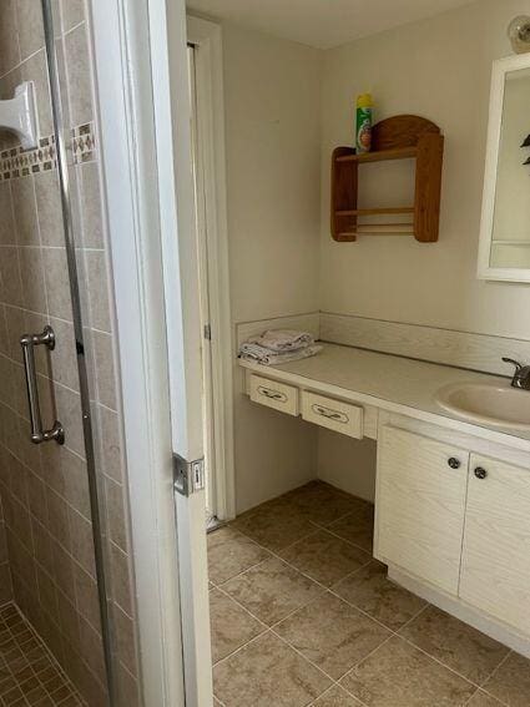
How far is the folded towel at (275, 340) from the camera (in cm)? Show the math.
Edge pixels: (244, 344), (314, 340)
Real size ≈ 32.6 cm
Size in pixels = sqrt((314 - 244)^2 + (344 - 340)^2) = 70 px
Focal length ≈ 510 px
Distance from the camera = focal length * real size / size in pixels = 510 * 32.6 / 70 = 237.5 cm
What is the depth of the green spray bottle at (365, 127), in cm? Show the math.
Edge pixels: (364, 94), (364, 153)
Real size ≈ 25.7 cm
Size in pixels = 153 - 94 = 59 px
Distance from the camera = focal length * real size / size in pixels = 510 * 25.7 / 59 = 222.2 cm
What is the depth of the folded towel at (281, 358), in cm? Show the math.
Edge pixels: (239, 350), (320, 350)
Real size ≈ 37.0 cm
Size in pixels = 320 - 239 = 81 px
Distance from the camera = focal length * real size / size in pixels = 510 * 37.0 / 81 = 233.0 cm
